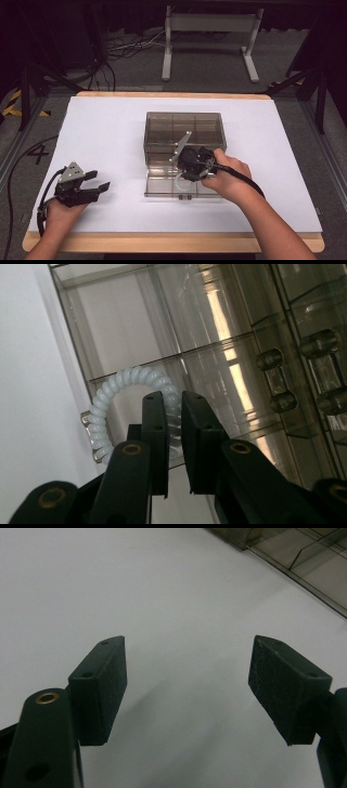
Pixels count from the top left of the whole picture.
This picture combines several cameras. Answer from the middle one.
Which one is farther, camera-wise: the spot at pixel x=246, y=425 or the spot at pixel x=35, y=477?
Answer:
The spot at pixel x=246, y=425
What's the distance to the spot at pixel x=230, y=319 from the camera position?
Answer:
About 190mm
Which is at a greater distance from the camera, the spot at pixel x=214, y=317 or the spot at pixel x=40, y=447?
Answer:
The spot at pixel x=214, y=317
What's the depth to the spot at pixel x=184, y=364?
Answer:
About 182mm
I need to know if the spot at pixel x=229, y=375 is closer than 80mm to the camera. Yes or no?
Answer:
No
